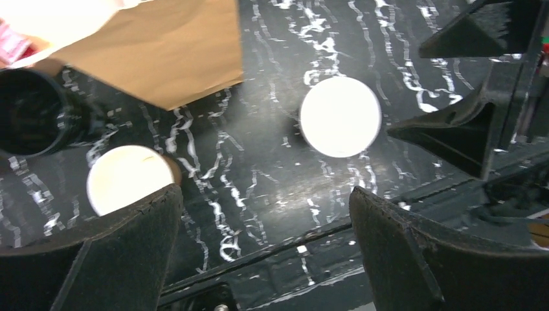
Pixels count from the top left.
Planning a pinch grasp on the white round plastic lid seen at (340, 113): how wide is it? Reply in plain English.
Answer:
Close to 8.8cm.
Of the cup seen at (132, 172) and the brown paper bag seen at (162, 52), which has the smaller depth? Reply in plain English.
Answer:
The closer one is the brown paper bag.
